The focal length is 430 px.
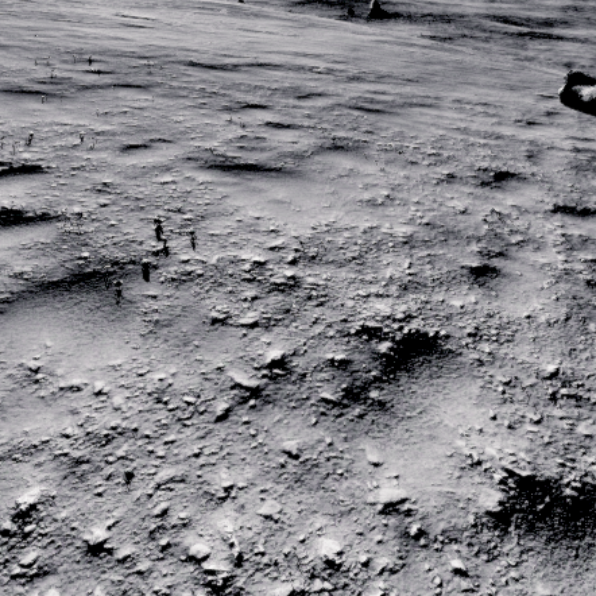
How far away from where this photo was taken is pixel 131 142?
17.0 feet

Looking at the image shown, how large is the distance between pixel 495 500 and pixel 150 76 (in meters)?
8.68

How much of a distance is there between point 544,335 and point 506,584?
180 cm

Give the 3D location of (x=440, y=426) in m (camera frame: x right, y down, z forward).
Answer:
(0.75, 0.66, 2.35)

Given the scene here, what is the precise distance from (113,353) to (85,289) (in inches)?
26.3

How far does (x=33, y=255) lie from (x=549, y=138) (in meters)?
8.47

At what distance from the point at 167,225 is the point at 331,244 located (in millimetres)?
1416

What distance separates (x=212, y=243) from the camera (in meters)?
3.51

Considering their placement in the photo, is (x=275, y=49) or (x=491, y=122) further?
(x=275, y=49)

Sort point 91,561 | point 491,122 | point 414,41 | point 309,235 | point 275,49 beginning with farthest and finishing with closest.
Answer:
point 414,41
point 275,49
point 491,122
point 309,235
point 91,561

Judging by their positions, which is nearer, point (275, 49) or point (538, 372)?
point (538, 372)

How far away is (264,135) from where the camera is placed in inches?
235

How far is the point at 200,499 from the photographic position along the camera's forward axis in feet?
6.23

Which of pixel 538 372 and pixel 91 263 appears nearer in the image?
pixel 538 372

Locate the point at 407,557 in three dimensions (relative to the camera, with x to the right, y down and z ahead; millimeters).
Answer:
(437, 1026, 1836)

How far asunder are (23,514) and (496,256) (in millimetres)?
3809

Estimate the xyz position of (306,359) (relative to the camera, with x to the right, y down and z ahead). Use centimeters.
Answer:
(5, 35, 261)

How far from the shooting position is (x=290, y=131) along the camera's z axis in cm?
626

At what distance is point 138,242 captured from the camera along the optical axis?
3395 mm

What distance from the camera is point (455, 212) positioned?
4.58 meters

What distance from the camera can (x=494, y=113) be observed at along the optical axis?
9.09 meters

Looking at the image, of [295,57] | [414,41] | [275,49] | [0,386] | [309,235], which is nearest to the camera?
[0,386]

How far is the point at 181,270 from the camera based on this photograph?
3161 mm
